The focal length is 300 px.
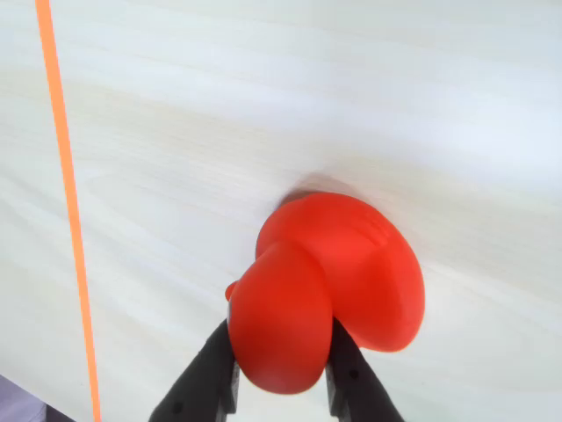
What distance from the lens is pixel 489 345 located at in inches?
5.02

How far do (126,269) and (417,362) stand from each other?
0.166 m

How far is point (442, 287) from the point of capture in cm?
12.7

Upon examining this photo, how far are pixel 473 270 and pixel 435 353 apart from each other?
0.042m

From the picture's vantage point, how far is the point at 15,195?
0.202 m

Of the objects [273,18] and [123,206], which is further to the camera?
[123,206]

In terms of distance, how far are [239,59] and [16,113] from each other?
143mm

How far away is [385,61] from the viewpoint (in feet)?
0.363

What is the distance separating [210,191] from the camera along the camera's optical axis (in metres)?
0.149

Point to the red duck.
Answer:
(338, 278)

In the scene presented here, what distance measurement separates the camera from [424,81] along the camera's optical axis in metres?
0.108

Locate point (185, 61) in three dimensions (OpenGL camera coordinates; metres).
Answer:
(-0.031, 0.075, -0.135)

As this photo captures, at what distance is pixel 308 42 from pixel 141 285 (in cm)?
15.8

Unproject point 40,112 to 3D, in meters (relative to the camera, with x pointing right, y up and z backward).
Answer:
(-0.121, 0.067, -0.172)

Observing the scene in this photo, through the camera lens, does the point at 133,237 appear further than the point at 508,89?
Yes

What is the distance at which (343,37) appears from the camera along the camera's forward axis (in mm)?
113

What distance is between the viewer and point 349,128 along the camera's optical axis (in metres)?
0.120
